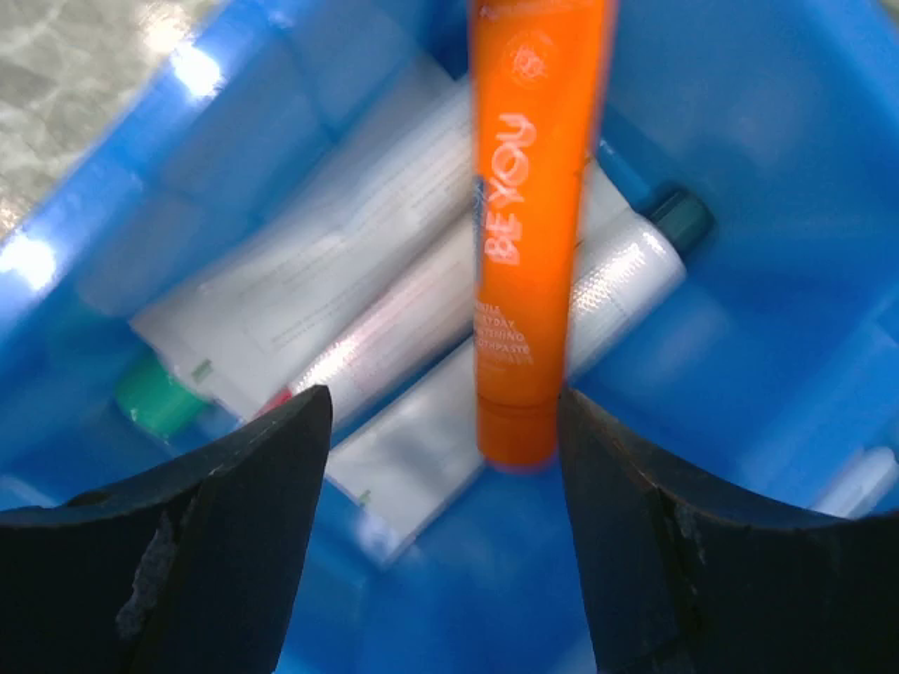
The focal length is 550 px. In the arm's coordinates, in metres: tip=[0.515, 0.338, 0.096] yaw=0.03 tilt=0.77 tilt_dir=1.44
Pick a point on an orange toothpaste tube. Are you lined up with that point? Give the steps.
Orange toothpaste tube: at (541, 52)
Spot straight below the gripper: (423, 366)
Gap right in the image ≈ 0.027 m
Gap up in the image ≈ 0.093 m
Image right, in the arm's axes = (cos(yaw), sin(yaw)) = (cos(0.03), sin(0.03)) = (1.000, 0.030)
Image up, in the arm's axes = (-sin(yaw), cos(yaw)) = (-0.030, 1.000)
Move = gap right × image right + gap up × image up = 0.027 × (1.000, 0.030) + 0.093 × (-0.030, 1.000) = (0.024, 0.094) m
New position = tip + move = (0.515, 0.338) + (0.024, 0.094) = (0.539, 0.432) m
Distance to move = √(0.024² + 0.094²) = 0.097 m
Lined up (within 0.02 m)? 0.097 ≥ 0.02, so no
